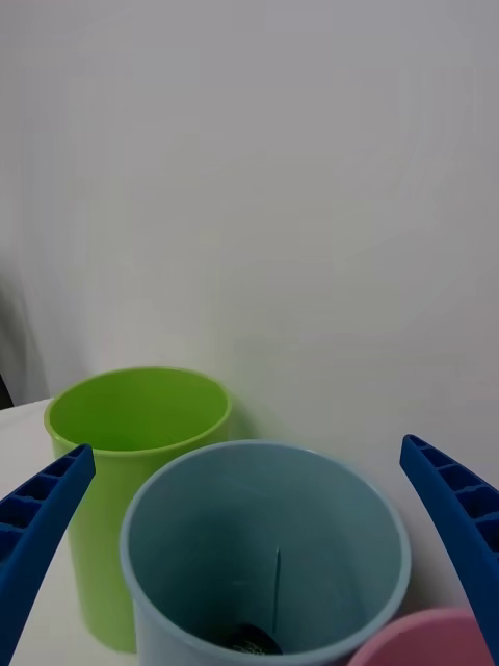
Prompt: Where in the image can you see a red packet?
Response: not visible

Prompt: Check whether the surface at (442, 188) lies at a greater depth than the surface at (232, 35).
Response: no

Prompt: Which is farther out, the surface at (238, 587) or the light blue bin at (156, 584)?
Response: surface at (238, 587)

